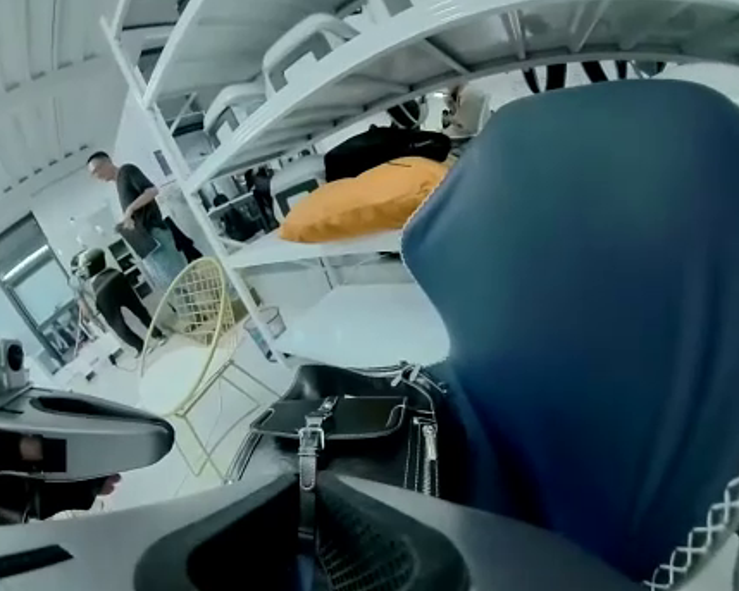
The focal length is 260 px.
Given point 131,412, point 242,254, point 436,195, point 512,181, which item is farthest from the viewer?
point 242,254

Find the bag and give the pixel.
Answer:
(348, 423)

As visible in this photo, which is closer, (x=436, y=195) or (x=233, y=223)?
(x=436, y=195)

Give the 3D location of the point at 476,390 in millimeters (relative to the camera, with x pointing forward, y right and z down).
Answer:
(394, 174, 142)

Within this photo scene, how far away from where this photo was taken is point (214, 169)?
2.579ft

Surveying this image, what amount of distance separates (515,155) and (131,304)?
3554 millimetres

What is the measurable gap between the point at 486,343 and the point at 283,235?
1.617ft

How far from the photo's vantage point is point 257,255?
0.941 m

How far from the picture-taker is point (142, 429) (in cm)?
9.5

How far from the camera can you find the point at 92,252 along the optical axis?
1.792 meters

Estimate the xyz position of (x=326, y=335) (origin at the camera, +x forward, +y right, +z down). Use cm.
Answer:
(125.5, -20.7, 19.2)

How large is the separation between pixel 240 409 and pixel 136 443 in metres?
1.299

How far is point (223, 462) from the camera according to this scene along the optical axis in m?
0.871

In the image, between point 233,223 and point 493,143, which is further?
point 233,223

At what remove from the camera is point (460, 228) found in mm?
345

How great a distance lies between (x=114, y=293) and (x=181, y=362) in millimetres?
2569

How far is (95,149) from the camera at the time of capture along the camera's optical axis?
7.715 feet

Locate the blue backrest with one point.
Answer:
(600, 288)

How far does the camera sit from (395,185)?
1.645ft
